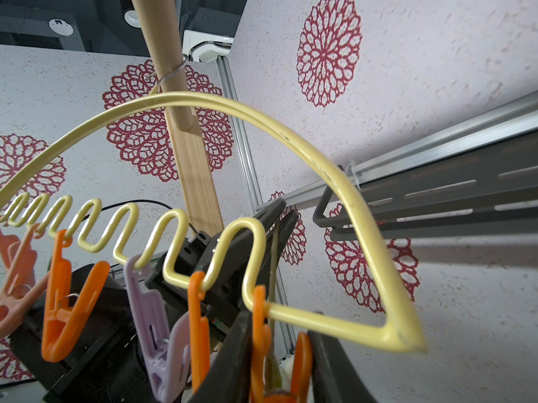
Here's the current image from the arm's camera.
Q: How much do the fingers need to go left or right to get in line with the orange clothespin at (257, 342), in m? Use a full sentence.
A: The sideways correction needed to align the end effector with the orange clothespin at (257, 342) is 0.010 meters to the left.
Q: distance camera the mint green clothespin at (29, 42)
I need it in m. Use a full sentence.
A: I can't spot any mint green clothespin.
